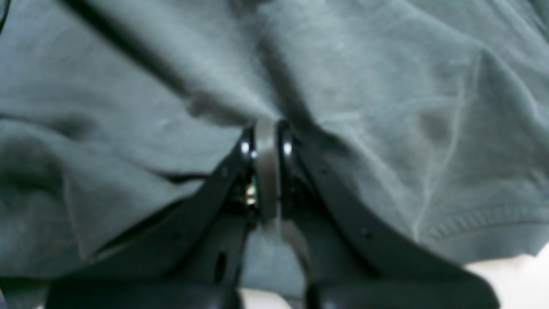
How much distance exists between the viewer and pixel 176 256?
5.2 centimetres

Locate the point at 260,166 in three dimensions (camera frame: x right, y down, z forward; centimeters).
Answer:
(-0.5, 0.4, 9.2)

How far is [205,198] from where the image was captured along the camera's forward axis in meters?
0.071

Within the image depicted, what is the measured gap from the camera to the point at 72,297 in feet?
0.124

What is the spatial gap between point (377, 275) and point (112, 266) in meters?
0.055

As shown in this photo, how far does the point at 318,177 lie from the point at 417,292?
0.045m

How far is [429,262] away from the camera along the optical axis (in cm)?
5.0

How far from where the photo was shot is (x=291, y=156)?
92 mm

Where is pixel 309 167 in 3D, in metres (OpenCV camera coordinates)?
(0.013, 0.004, 0.085)

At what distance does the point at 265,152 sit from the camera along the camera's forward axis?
92 mm

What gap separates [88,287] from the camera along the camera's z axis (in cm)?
3.8

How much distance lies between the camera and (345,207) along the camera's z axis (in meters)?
0.067

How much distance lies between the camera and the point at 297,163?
9.1 cm

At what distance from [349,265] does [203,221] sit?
39 mm

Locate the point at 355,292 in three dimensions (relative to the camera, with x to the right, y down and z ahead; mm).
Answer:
(13, 22, 38)

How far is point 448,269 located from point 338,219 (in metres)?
0.025
